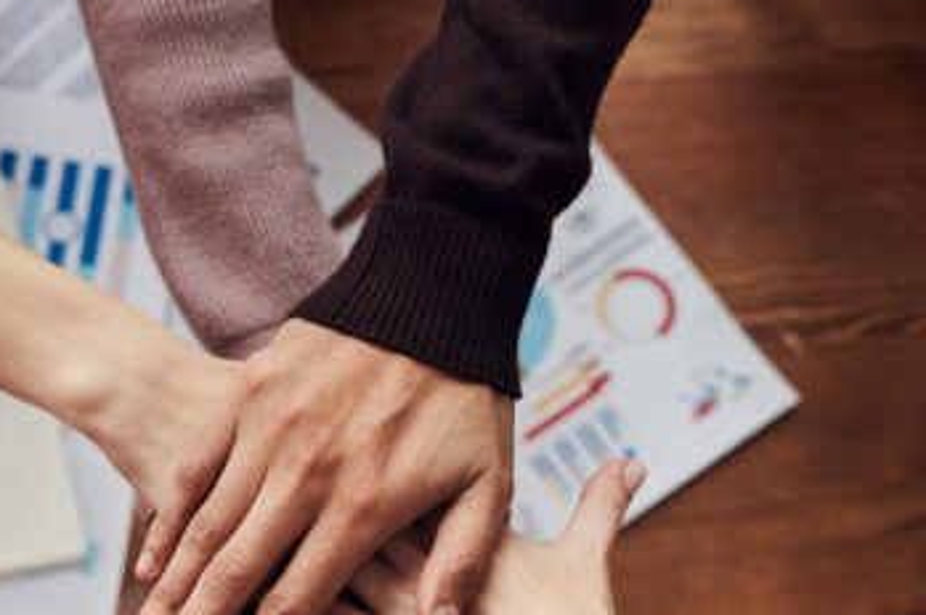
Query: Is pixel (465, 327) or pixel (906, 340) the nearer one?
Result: Pixel (465, 327)
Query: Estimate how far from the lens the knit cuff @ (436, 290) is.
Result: 1.1m
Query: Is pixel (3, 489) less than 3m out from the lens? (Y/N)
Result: Y
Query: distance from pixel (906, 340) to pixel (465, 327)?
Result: 0.3m
